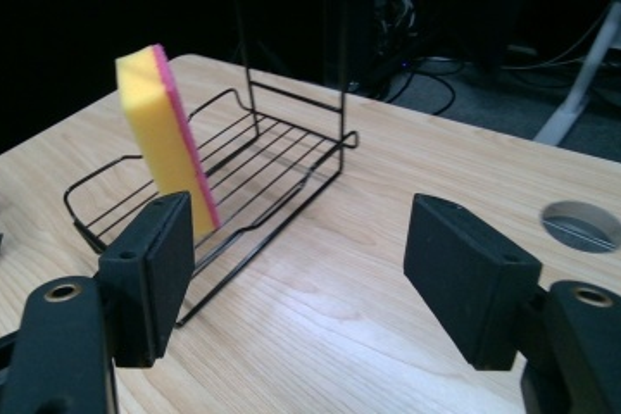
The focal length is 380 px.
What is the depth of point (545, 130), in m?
1.242
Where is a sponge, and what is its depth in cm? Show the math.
Pixel: (147, 87)
Edges: (142, 152), (190, 136)
Span in pixels = sqrt((190 - 142)^2 + (152 - 136)^2) = 51 px
Real span ≈ 2.8 cm
Distance = focal length * real span / span in pixels = 380 * 2.8 / 51 = 20.9 cm
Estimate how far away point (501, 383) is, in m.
0.202
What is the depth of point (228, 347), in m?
0.240
